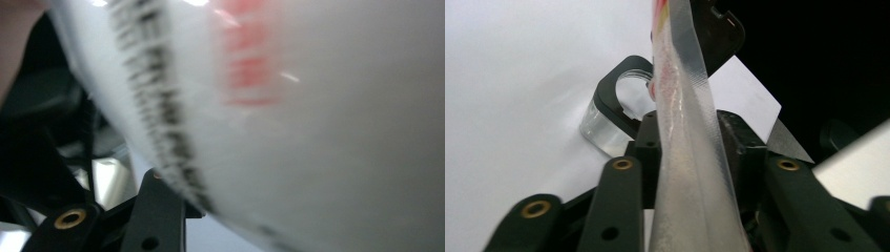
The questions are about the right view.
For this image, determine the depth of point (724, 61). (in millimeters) Its depth is about 210 mm.
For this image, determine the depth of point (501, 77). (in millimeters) Its depth is about 231 mm.
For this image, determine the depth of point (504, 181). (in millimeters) Its depth is about 200 mm.
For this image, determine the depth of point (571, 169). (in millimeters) Its depth is about 232 mm.
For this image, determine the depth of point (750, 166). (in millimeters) Its depth is about 77 mm.
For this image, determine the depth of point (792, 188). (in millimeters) Its depth is about 64 mm.
